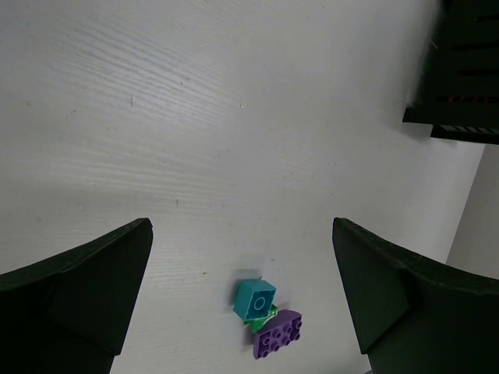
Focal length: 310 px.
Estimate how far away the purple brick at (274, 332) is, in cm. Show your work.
Real size ≈ 6.2 cm
Edges: (253, 344), (301, 318)
Apparent size = sqrt((301 - 253)^2 + (344 - 318)^2) = 55 px
Distance from the camera = focal length * real size / apparent size = 310 * 6.2 / 55 = 34.9 cm
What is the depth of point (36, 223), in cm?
18.3
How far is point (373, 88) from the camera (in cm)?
35.5
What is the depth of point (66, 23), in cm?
16.8
